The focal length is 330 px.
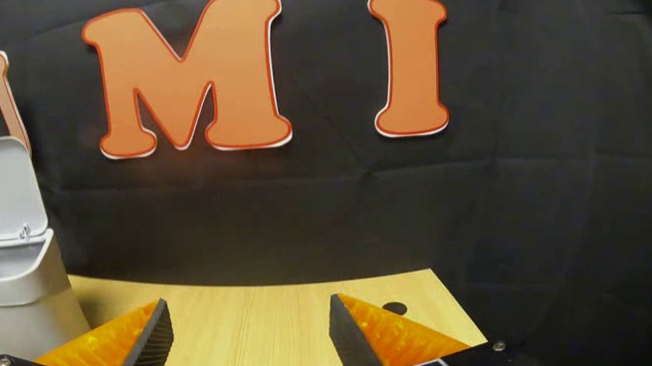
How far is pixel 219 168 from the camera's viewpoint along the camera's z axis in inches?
20.37

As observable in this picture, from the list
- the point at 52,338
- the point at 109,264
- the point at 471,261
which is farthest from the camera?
the point at 471,261

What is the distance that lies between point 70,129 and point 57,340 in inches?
16.64

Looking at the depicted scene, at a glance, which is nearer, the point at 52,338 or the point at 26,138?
the point at 52,338

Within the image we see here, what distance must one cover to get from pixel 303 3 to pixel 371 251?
545 millimetres

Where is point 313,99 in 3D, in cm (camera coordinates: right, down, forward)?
(-1.7, -15.5, 51.3)

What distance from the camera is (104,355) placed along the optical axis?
0.073 m

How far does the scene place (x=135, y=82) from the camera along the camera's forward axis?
1.404ft

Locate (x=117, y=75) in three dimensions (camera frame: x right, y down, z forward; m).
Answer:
(-0.336, -0.207, 0.416)

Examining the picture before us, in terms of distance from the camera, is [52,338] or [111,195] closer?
[52,338]

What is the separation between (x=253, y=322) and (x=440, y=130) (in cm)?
53.0

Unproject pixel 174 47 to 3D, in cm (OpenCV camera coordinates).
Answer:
(-23.2, -25.1, 42.5)

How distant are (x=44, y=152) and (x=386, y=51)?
2.252 ft

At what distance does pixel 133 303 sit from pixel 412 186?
617 mm

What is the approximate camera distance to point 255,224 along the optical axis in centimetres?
57.2

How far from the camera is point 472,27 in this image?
53.3 cm

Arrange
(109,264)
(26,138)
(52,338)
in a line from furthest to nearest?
(109,264)
(26,138)
(52,338)

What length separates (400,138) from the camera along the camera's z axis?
57.2 centimetres

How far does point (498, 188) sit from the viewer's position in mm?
667

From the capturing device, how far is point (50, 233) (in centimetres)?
33.9

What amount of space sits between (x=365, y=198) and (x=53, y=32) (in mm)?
697

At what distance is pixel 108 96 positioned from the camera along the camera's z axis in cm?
42.6

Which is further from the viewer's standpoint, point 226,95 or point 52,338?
point 226,95
